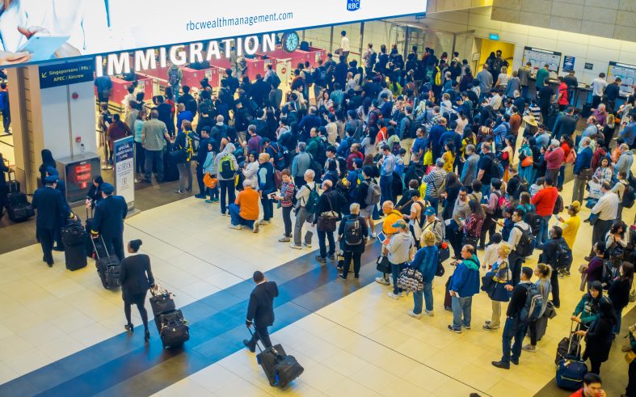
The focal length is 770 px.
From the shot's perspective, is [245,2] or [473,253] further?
[245,2]

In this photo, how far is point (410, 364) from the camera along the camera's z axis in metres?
10.1

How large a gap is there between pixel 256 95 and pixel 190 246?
309 inches

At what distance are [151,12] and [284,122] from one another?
434cm

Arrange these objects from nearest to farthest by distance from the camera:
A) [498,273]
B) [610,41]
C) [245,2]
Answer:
[498,273] → [245,2] → [610,41]

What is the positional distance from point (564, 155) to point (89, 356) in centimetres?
1021

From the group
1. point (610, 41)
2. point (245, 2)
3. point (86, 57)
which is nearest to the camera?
point (86, 57)

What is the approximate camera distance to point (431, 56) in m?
24.6

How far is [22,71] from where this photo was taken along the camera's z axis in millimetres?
13969

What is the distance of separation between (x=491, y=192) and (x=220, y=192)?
5048 mm

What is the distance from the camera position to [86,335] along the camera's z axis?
10.3 m

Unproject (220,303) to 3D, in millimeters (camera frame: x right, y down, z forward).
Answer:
(-1443, 1550, 11359)

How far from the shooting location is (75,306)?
36.1 ft

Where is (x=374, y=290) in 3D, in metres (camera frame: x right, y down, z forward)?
(0.88, 1.44, 12.02)

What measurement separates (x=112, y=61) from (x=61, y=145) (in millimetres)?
2117

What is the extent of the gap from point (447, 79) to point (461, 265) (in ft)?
43.0

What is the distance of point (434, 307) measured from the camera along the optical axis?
1158 cm

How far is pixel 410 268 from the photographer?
1086 cm

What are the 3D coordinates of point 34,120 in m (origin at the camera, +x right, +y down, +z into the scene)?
(-5.24, -1.45, 14.23)

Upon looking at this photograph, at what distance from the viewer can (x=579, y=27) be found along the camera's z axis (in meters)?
23.1

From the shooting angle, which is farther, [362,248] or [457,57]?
[457,57]

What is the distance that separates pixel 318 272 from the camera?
41.0 feet
